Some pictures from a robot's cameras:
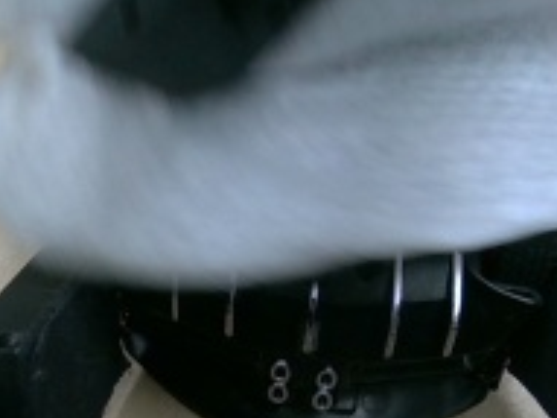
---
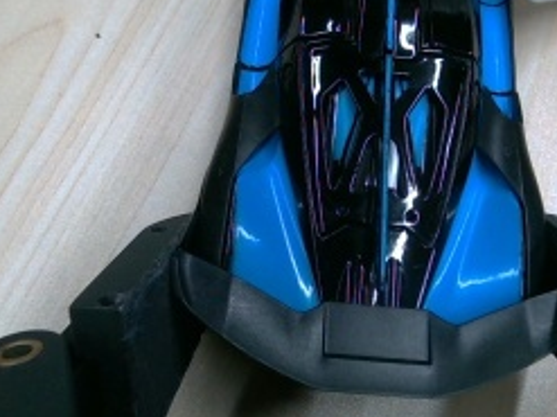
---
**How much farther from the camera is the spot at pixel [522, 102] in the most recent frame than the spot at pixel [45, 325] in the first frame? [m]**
0.061 metres.

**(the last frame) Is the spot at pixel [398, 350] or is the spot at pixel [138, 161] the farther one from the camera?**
The spot at pixel [138, 161].

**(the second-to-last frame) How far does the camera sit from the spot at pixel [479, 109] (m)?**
0.066 metres.

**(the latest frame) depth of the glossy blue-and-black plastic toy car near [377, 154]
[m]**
0.079 metres.

